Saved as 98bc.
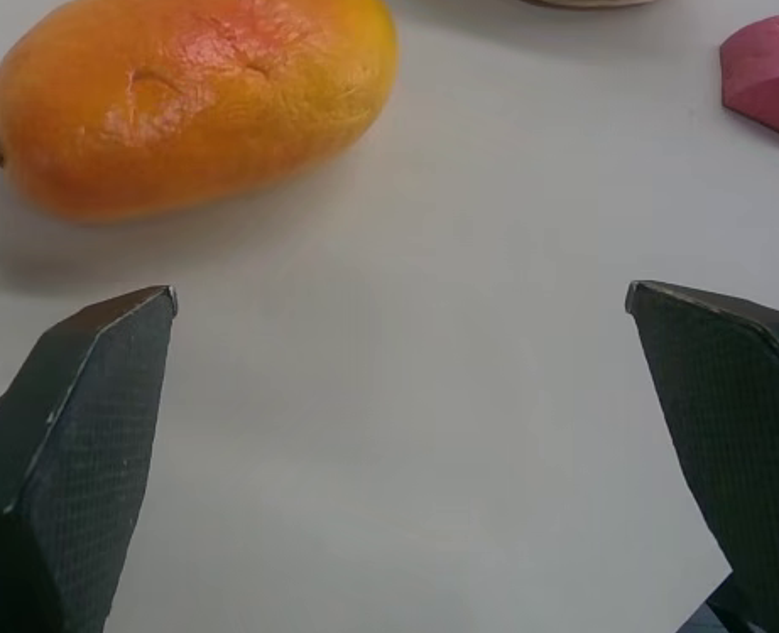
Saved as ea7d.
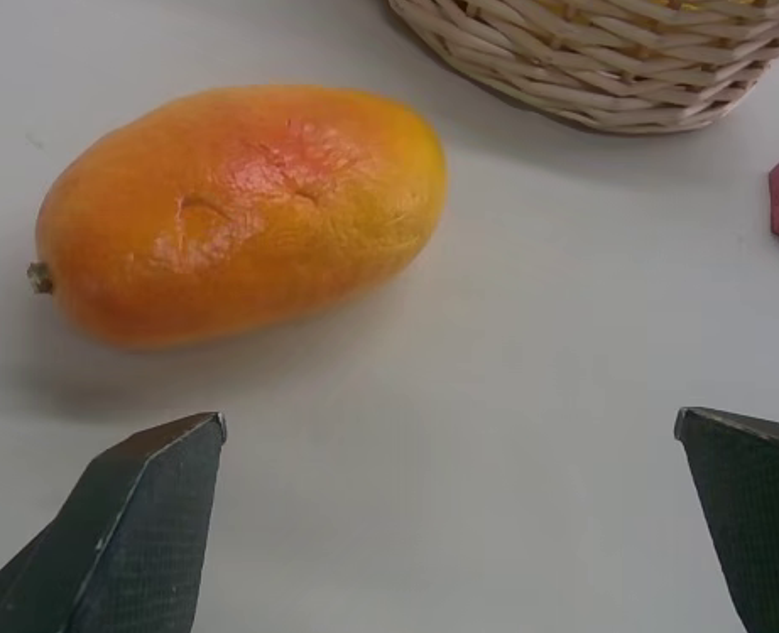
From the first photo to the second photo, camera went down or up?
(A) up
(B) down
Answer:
(A)
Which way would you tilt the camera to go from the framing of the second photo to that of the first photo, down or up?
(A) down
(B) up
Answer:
(A)
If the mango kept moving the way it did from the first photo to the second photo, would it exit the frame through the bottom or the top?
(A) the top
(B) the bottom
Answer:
(B)
